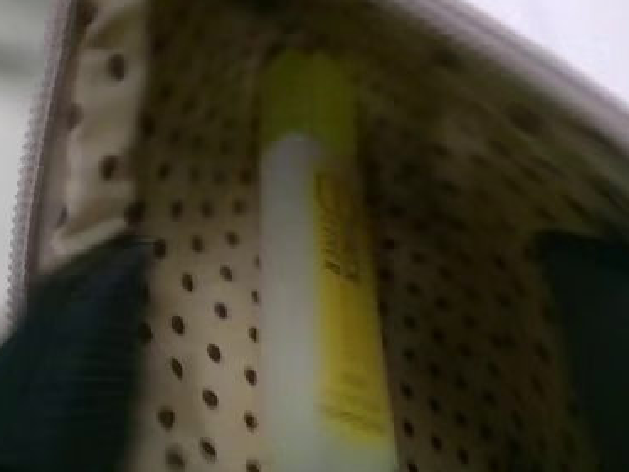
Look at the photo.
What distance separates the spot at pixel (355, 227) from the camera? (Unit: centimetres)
Around 13.6 cm
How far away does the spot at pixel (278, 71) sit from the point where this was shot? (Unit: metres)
Around 0.138 m
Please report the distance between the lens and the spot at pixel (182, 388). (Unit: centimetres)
Around 11.1 cm
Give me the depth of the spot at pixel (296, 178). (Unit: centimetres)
Around 13.4 cm
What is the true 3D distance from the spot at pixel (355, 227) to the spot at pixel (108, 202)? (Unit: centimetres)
Around 5.5 cm
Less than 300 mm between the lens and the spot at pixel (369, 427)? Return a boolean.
True
